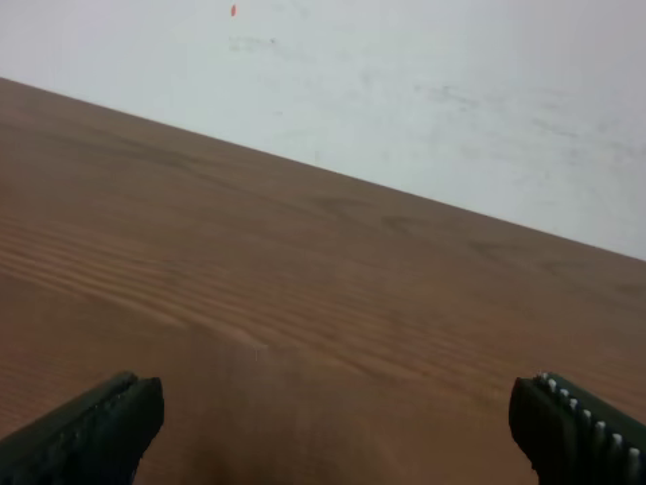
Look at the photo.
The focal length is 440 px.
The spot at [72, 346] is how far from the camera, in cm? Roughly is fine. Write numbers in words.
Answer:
Twenty-nine centimetres.
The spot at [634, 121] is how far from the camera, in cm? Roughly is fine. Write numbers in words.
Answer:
Fifty-three centimetres.
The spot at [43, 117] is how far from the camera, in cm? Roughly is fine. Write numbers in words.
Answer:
Fifty-five centimetres.
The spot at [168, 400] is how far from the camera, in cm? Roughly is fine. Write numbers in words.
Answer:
Twenty-seven centimetres.
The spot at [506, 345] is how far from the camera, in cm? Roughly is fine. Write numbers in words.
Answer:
Thirty-nine centimetres.
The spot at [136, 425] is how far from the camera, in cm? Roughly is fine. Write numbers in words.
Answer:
Nine centimetres.
